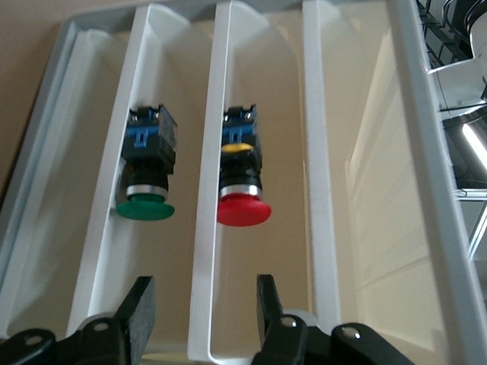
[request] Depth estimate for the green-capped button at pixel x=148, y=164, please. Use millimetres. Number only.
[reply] 237
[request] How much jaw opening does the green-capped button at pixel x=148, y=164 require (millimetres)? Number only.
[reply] 34
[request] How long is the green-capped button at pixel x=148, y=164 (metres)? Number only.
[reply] 0.080
